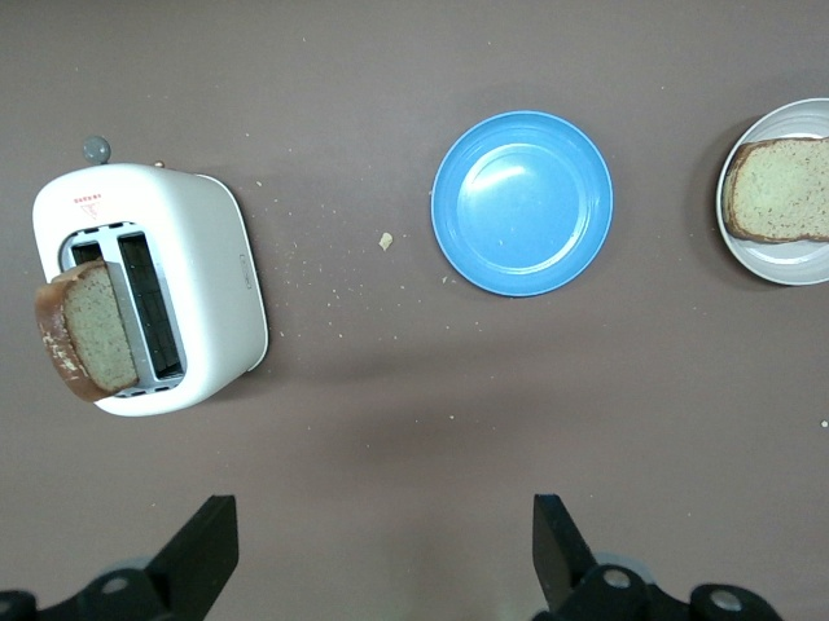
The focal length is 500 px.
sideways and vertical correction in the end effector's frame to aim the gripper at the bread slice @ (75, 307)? 25.3 centimetres left, then 5.0 centimetres up
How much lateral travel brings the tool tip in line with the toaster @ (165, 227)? 20.5 centimetres left
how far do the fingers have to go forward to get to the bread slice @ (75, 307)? 22.2 centimetres
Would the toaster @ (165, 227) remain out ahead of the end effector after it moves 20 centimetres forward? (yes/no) Yes
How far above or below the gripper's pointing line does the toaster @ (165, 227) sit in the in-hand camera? 11.4 centimetres up
